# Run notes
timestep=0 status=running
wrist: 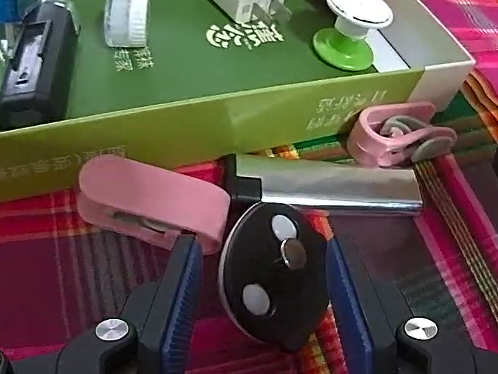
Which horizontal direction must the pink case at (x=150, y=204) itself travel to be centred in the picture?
Right
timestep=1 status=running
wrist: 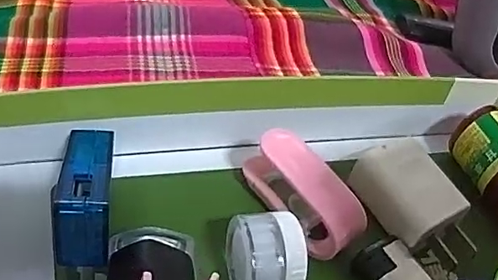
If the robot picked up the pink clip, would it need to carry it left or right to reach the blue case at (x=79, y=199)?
Left
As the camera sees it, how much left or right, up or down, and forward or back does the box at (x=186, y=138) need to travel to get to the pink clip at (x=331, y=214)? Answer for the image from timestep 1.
0.047 m right / 0.027 m down / 0.034 m back
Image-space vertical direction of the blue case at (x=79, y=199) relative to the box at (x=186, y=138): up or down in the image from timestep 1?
Down
